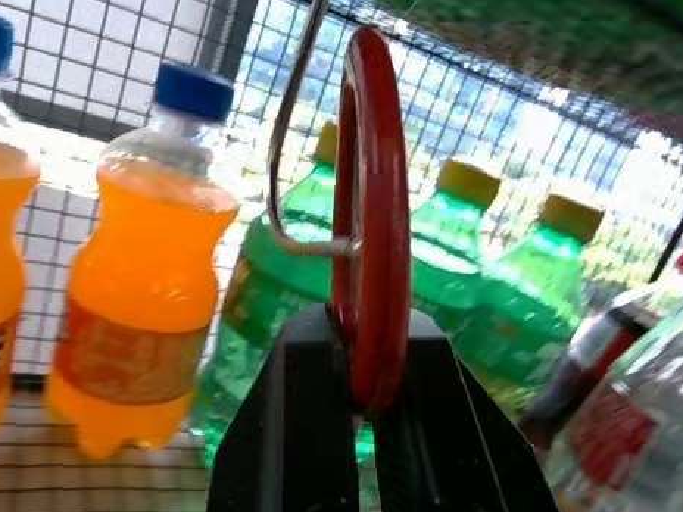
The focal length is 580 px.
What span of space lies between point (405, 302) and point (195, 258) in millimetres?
165

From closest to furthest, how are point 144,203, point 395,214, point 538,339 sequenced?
point 395,214 < point 144,203 < point 538,339

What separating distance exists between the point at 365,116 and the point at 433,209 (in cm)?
22.0

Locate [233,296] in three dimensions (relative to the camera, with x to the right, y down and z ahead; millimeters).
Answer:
(-47, 17, 249)

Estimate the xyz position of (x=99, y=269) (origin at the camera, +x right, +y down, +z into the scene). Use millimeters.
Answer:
(-95, 5, 221)

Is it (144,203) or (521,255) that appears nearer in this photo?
(144,203)

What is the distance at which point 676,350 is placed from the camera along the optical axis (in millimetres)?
227

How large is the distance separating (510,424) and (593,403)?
19.7 cm

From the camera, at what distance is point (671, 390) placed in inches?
8.69

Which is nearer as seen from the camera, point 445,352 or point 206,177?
point 445,352

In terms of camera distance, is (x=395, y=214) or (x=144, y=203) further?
(x=144, y=203)

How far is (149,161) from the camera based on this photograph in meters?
0.216

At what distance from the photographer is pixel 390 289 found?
0.065 m

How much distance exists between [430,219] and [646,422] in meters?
0.122

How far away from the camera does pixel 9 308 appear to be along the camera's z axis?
7.48 inches

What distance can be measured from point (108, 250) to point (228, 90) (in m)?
0.078

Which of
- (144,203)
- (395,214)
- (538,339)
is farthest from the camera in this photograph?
(538,339)

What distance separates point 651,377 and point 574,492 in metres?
0.056

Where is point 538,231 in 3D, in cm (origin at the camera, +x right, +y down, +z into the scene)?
(10.3, -1.3, 31.6)

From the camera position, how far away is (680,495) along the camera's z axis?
0.215m

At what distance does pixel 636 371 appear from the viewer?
23.3 centimetres

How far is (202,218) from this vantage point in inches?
8.61

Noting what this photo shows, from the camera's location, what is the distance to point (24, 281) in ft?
0.651
